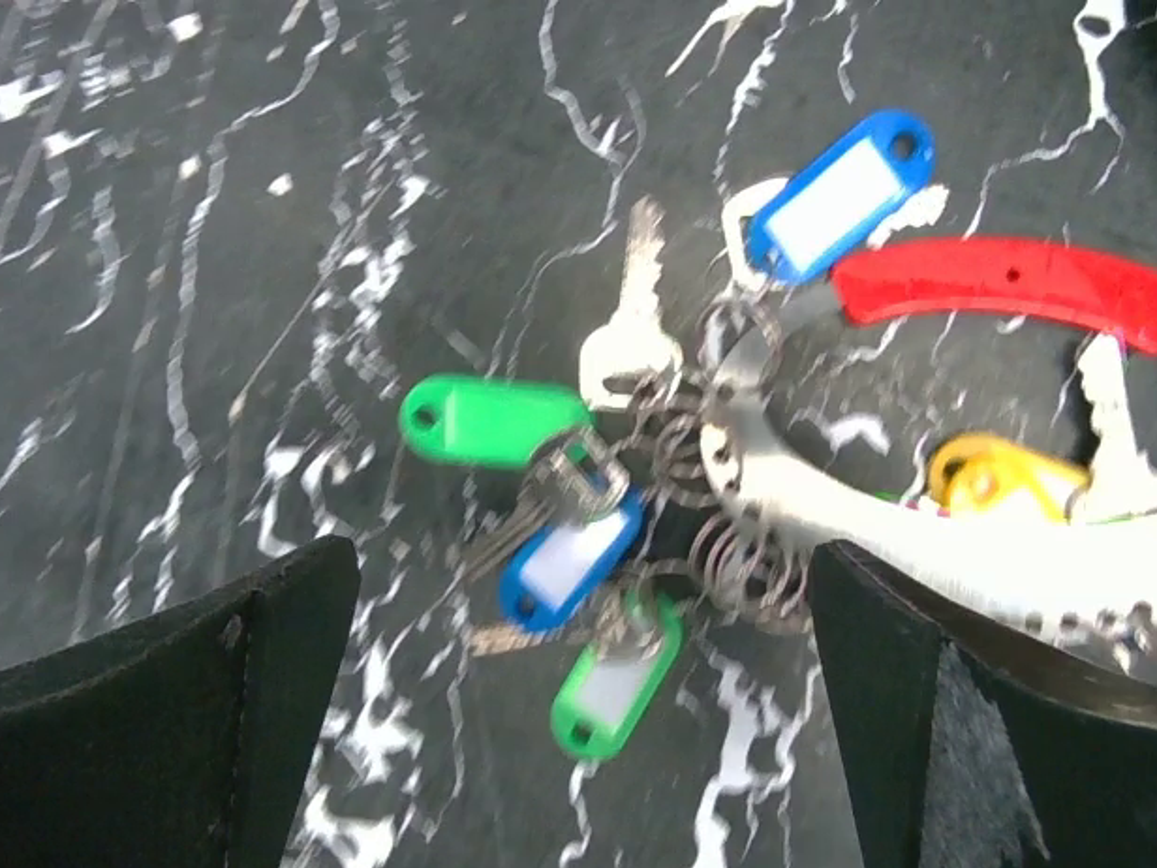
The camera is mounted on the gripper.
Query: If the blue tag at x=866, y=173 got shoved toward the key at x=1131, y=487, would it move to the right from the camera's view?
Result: yes
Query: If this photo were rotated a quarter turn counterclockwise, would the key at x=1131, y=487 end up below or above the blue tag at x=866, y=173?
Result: above
